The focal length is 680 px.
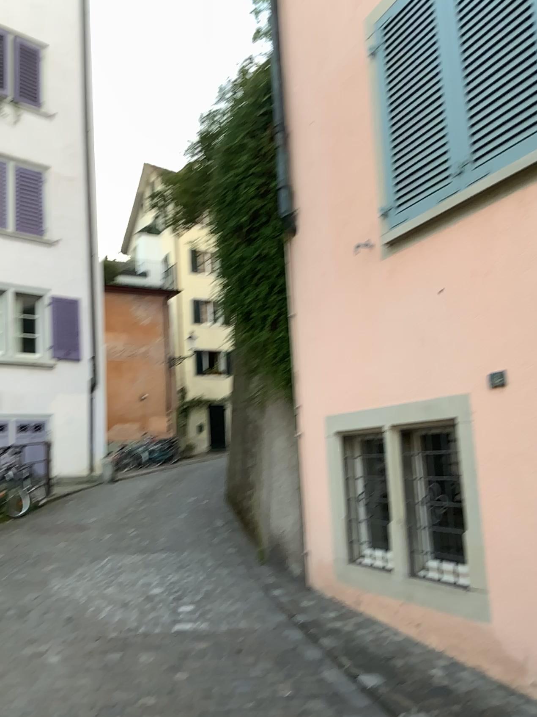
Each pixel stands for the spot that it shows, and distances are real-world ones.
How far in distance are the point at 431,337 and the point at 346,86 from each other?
2.09 meters

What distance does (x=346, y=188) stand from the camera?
16.1ft

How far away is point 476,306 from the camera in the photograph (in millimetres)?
3634

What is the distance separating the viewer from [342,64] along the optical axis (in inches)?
195

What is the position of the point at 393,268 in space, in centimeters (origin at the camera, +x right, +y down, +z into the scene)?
(80, -58, 438)

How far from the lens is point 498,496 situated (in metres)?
3.46

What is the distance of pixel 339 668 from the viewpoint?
3765 millimetres

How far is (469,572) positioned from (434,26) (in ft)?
10.2

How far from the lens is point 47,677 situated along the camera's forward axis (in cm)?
365

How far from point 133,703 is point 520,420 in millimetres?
2369

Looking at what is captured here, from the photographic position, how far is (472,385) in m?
3.65

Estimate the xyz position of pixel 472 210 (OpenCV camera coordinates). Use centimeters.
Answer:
(111, -80, 371)

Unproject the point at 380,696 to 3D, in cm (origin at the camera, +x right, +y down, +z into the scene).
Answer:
(57, 170, 339)

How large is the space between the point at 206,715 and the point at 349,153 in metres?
3.68

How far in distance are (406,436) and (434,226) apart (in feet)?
4.27

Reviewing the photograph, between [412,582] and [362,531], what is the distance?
0.77m

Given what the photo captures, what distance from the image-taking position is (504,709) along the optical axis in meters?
3.14

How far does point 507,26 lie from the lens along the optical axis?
3.45 meters
